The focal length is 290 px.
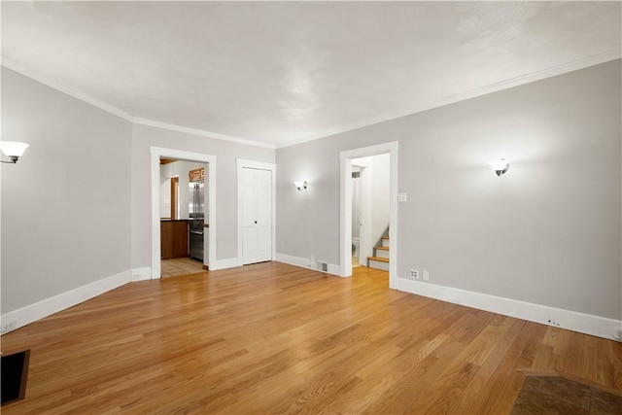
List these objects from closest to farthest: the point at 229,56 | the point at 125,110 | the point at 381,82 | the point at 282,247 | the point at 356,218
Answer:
the point at 229,56
the point at 381,82
the point at 125,110
the point at 282,247
the point at 356,218

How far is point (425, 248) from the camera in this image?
4.07m

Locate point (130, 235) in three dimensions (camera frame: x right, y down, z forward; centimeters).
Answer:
(-294, 46, 465)

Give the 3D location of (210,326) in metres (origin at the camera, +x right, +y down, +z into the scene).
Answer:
(-1.06, 1.25, 3.02)

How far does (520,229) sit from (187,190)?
313 inches

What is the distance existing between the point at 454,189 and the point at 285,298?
8.89ft

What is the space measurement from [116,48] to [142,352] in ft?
8.98

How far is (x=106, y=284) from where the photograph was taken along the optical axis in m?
4.14

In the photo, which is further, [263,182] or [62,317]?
[263,182]

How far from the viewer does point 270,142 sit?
633 cm

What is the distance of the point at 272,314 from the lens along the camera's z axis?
11.0 ft

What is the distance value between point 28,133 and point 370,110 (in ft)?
13.6

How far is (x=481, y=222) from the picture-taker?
3.54 metres

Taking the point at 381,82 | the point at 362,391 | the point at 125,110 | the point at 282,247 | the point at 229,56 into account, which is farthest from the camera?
the point at 282,247

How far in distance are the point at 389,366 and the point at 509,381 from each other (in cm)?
85

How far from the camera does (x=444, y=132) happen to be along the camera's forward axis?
387cm

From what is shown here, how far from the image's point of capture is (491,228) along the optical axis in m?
3.46

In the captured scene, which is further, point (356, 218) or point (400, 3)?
point (356, 218)

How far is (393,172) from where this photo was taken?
4.40m

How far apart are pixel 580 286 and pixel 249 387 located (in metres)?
3.32

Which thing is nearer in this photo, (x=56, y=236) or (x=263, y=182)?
(x=56, y=236)

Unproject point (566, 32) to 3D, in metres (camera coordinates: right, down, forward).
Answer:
(2.15, -1.47, 2.40)

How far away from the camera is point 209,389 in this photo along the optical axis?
1974 millimetres
